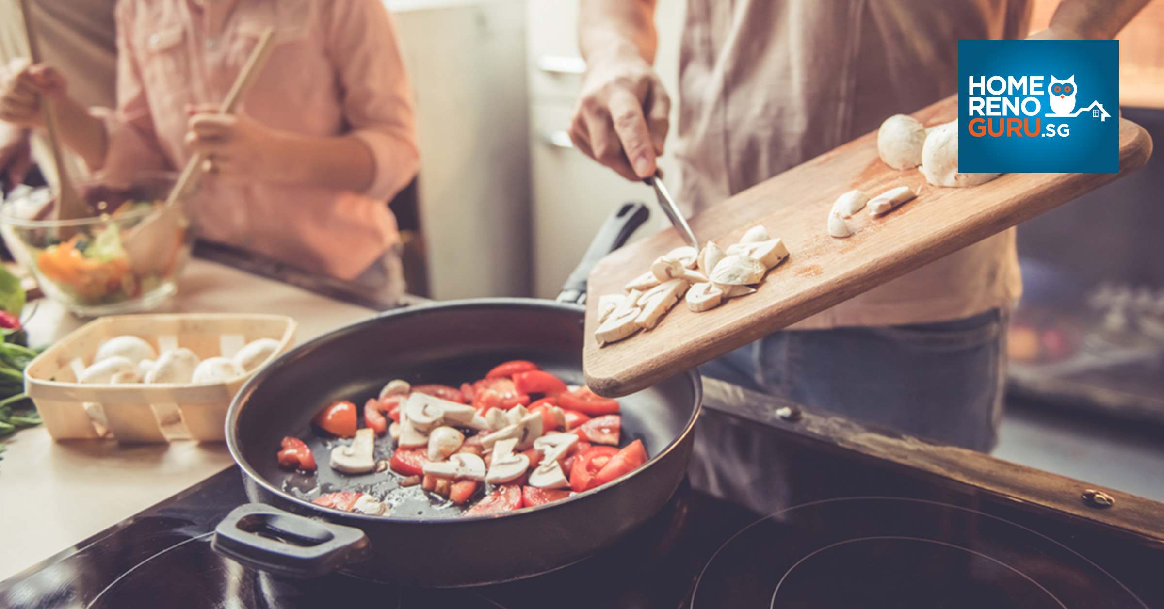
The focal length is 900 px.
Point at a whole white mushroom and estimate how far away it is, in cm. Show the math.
Position in the image: (946, 160)
Opposite edges: (929, 134), (966, 185)
Size in pixels = sqrt((966 - 929)**2 + (185 - 134)**2) = 63 px
Real size ~ 3.8 cm
Distance = focal length * real size / size in pixels = 900 * 3.8 / 63 = 54.3 cm
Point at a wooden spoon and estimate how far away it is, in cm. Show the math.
Position in the image: (228, 105)
Opposite edges: (168, 205), (272, 28)
Size in pixels = sqrt((272 - 168)**2 + (205 - 28)**2) = 205 px
Real size ~ 20.4 cm
Distance = focal length * real size / size in pixels = 900 * 20.4 / 205 = 89.6 cm
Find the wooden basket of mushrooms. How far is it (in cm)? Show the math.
Position in the image: (153, 374)
Opposite edges: (34, 399), (292, 344)
Size in pixels = sqrt((292 - 34)**2 + (399 - 344)**2) = 264 px
Real size ~ 19.8 cm
Distance = focal length * real size / size in pixels = 900 * 19.8 / 264 = 67.5 cm
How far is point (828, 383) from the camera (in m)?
0.806
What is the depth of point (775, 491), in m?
0.576
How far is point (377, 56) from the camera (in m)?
1.062
